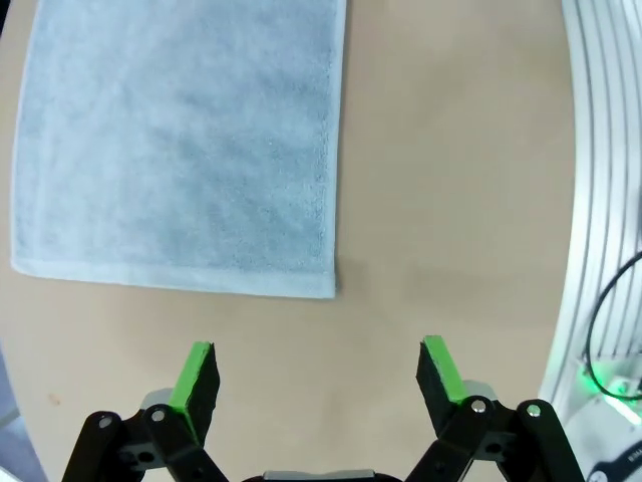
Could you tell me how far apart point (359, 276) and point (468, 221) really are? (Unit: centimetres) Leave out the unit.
8.5

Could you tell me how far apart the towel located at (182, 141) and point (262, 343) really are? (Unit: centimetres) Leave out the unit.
16.4

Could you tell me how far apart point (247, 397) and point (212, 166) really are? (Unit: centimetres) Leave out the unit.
18.3

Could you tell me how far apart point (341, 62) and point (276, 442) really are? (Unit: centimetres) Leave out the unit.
30.3

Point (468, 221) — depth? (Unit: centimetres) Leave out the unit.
23.5

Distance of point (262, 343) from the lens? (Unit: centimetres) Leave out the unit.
26.7

